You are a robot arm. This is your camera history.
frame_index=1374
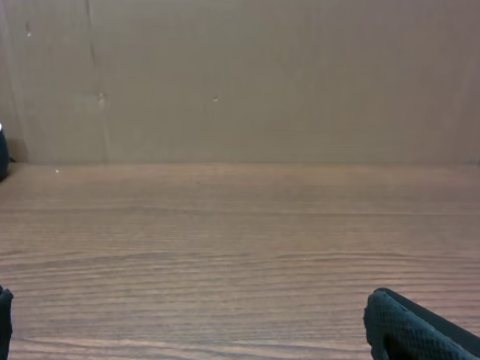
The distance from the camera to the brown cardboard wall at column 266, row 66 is 574 millimetres.
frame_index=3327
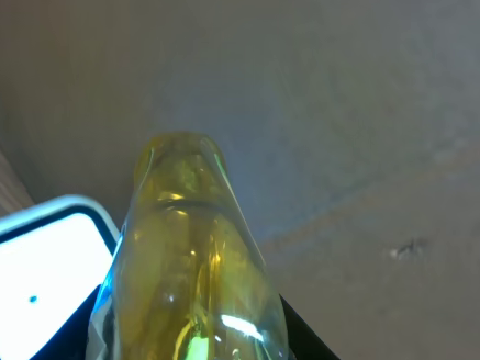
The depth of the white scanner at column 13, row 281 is 166 millimetres.
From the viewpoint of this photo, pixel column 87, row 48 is 244 millimetres away.
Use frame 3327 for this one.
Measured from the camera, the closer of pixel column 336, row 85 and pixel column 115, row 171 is pixel column 336, row 85.
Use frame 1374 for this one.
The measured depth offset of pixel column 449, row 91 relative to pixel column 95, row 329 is 323 millimetres.
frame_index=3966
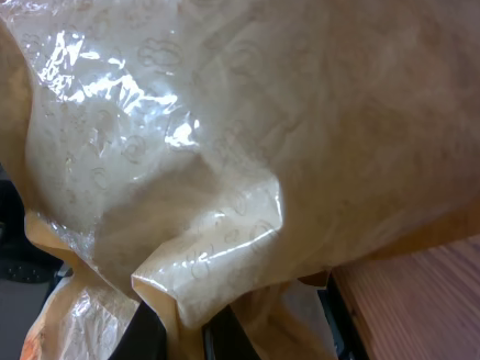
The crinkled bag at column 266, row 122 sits 84 millimetres from the camera.
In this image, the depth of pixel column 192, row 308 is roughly 78 millimetres.
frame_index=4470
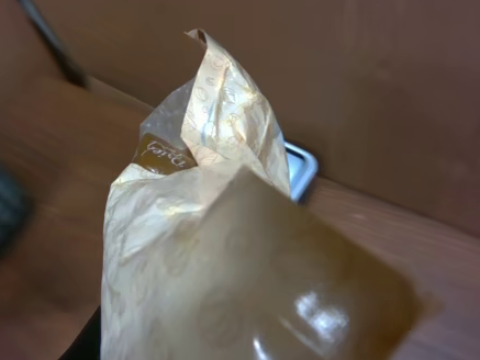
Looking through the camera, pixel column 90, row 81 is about 820 millimetres away.
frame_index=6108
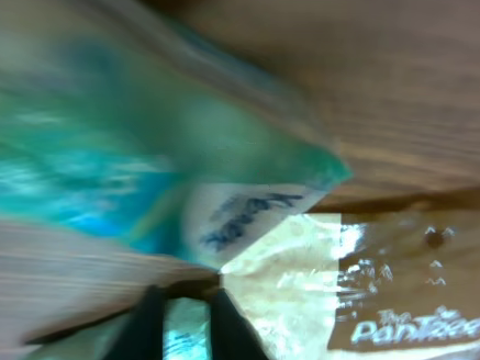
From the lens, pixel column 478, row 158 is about 128 millimetres away.
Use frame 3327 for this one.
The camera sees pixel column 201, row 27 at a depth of 216 millimetres.
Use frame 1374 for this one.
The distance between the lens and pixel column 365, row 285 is 377 millimetres.
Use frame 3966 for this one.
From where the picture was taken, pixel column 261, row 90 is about 82 millimetres away.
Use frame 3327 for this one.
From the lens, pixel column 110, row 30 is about 235 millimetres away.
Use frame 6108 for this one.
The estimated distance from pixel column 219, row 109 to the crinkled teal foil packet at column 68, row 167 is 42 millimetres.
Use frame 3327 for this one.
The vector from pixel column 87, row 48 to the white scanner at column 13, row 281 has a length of 166 millimetres.
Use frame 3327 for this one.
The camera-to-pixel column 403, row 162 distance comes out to 199 millimetres.
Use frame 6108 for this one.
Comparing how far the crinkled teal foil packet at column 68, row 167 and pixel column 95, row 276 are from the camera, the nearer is the crinkled teal foil packet at column 68, row 167.
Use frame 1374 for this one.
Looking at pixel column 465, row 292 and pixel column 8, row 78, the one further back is pixel column 8, row 78.
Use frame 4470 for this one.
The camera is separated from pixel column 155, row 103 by 714 millimetres.
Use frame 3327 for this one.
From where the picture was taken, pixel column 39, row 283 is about 176 millimetres away.
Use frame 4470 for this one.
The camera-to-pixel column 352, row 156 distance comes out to 493 millimetres.
